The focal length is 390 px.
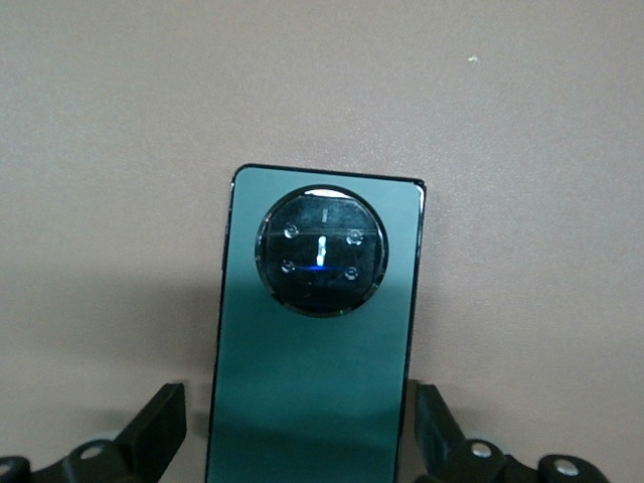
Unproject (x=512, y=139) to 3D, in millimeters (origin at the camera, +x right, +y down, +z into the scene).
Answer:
(74, -42, 153)

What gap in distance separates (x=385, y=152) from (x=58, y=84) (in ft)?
0.43

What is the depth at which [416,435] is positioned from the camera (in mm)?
147

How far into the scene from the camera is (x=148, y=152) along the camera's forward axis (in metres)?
0.15

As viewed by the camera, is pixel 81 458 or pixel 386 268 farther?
pixel 386 268

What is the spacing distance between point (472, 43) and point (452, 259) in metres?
0.09

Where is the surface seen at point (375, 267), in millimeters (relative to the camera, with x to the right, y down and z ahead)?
(18, 8, 140)

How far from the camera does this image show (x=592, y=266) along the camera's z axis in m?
0.15

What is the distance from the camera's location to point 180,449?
154mm

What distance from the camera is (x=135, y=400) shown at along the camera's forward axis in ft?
0.50

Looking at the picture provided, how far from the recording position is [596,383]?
0.499 feet

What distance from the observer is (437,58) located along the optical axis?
15.4 cm

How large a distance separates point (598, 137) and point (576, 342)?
0.268 feet

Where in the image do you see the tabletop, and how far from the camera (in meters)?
[522,151], 0.153 meters

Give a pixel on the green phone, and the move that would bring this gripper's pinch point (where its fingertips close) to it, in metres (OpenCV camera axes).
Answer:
(317, 341), offset (0.008, -0.028, -0.024)

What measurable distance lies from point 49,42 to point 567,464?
0.733ft

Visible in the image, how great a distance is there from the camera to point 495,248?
0.502 ft

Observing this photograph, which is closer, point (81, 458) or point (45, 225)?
point (81, 458)
